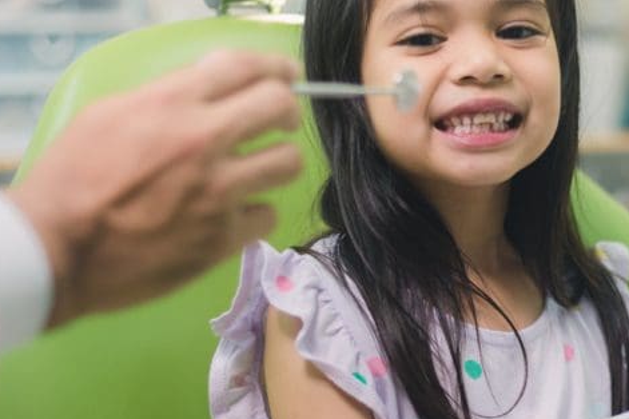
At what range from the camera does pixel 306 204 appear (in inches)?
55.7

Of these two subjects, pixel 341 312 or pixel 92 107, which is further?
pixel 341 312

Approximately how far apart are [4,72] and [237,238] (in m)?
1.95

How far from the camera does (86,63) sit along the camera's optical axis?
4.62ft

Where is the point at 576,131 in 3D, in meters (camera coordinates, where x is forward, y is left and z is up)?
(1.44, -0.25, 0.08)

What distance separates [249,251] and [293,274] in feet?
0.16

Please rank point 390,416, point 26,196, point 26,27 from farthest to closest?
point 26,27 > point 390,416 > point 26,196

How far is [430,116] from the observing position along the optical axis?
128 centimetres

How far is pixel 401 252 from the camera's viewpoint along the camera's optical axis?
1.32 metres

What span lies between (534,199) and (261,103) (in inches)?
25.8

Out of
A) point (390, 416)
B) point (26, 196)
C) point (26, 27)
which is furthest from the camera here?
point (26, 27)

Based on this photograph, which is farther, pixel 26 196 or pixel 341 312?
pixel 341 312

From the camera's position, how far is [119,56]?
4.65 feet

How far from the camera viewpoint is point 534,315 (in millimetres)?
1396

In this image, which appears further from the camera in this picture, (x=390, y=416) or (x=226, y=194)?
(x=390, y=416)

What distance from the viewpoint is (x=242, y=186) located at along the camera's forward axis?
830 millimetres

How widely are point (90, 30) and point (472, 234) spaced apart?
147cm

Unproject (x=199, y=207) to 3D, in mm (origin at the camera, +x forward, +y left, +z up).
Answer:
(821, 61, 1)

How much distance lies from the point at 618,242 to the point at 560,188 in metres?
0.12

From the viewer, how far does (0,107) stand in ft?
8.92

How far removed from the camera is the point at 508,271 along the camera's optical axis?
56.0 inches

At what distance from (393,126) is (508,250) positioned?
0.22 m

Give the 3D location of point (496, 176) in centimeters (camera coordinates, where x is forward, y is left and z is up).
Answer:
(128, -15, 3)
